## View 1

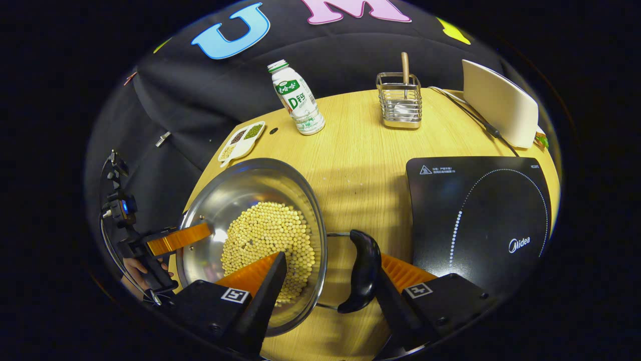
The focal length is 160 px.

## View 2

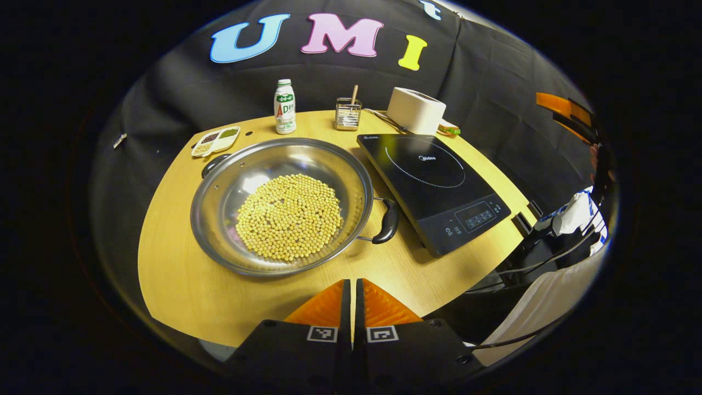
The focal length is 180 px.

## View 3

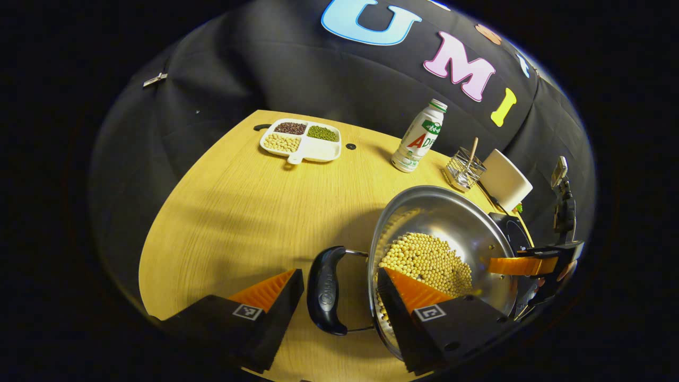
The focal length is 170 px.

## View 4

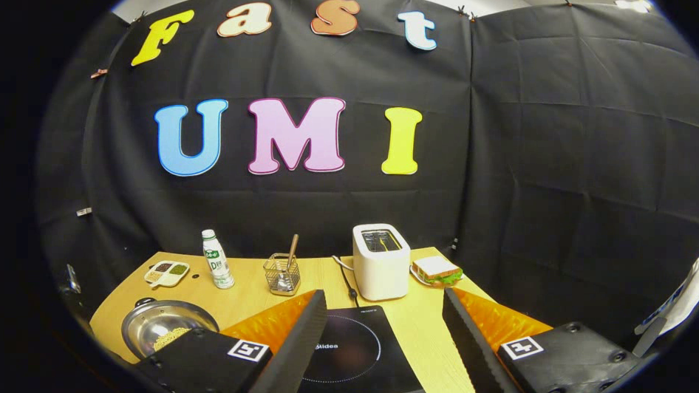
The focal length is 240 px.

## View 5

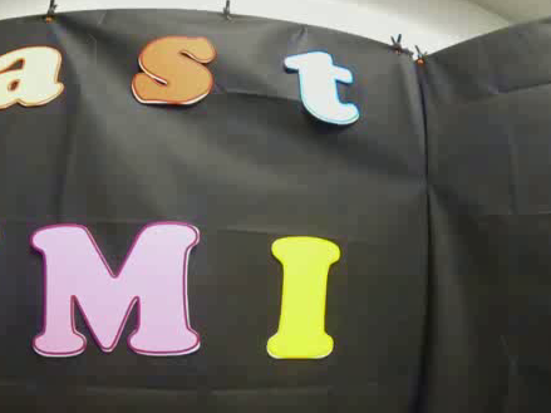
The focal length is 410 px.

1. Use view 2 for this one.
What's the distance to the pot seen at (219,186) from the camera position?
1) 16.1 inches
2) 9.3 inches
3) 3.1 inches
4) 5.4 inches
2) 9.3 inches
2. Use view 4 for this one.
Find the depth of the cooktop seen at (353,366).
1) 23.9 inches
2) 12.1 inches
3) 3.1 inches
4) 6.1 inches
2) 12.1 inches
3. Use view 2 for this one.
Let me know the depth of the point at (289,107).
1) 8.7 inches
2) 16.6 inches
2) 16.6 inches
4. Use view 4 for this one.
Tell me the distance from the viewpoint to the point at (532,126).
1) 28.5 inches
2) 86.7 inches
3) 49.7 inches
1) 28.5 inches
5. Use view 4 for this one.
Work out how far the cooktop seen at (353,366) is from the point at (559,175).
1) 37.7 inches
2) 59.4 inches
1) 37.7 inches
